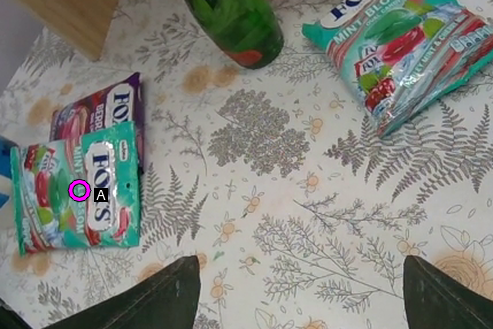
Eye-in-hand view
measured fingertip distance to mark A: 42.8 cm
